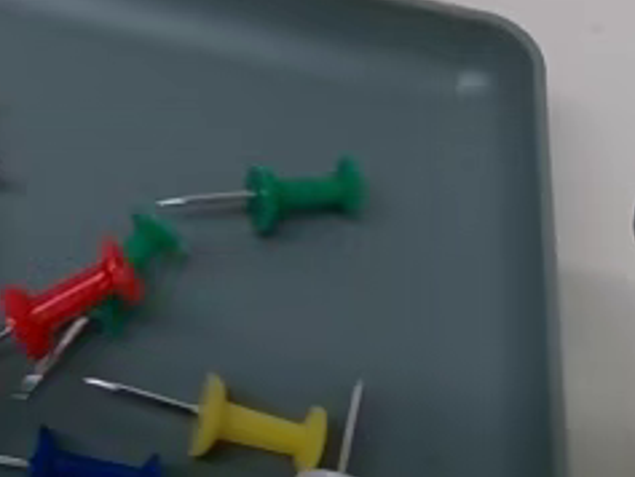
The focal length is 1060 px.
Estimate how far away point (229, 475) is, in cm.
11.8
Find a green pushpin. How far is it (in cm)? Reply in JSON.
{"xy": [266, 196], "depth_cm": 13.6}
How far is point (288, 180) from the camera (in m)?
0.141
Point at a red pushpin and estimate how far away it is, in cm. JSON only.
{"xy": [33, 317], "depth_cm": 12.0}
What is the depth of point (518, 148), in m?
0.148
